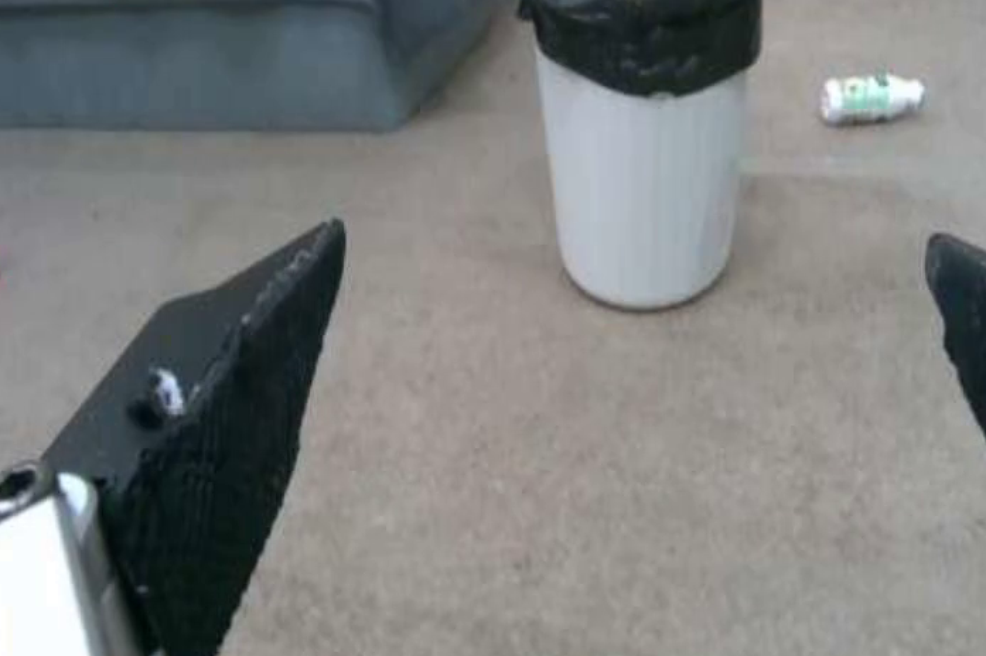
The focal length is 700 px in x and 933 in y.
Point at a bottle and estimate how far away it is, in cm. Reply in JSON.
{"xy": [865, 98], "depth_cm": 97.7}
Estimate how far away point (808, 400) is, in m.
0.610
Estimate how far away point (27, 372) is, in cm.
73.3
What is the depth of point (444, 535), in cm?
53.8
